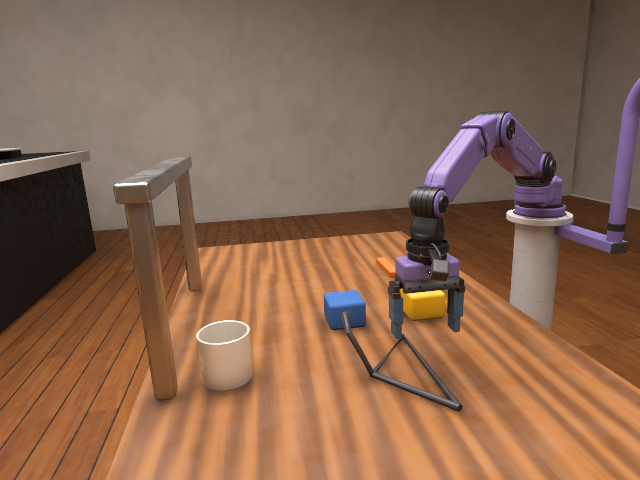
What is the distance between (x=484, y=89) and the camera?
6.19m

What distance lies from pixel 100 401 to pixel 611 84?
22.864 ft

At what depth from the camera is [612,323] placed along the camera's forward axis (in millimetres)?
2691

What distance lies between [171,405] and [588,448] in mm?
609

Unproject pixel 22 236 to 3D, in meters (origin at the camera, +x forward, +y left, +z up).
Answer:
(3.290, 2.199, 0.026)

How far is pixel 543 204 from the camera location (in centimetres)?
107.7

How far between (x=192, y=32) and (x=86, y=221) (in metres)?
2.61

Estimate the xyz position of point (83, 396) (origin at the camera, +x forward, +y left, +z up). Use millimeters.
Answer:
(2179, 1158, -766)

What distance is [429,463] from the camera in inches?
22.63

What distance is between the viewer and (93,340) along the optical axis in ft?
9.05

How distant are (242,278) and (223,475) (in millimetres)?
758

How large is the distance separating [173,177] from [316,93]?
17.388 feet

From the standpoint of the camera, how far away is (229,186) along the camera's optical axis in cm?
593.1

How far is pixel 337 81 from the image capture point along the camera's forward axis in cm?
583.2

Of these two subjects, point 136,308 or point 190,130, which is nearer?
point 136,308

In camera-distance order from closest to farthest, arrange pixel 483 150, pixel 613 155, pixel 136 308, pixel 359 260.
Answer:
pixel 483 150 → pixel 359 260 → pixel 136 308 → pixel 613 155

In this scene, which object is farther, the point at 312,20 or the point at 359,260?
the point at 312,20

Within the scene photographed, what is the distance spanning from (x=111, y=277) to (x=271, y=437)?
373.4 cm

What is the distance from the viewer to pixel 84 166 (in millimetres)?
5569

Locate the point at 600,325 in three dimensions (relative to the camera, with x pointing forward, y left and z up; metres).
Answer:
(2.673, -1.684, -0.513)

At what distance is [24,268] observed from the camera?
10.762 ft

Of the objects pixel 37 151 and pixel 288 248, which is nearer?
pixel 288 248

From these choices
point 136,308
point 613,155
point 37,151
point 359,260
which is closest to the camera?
point 359,260
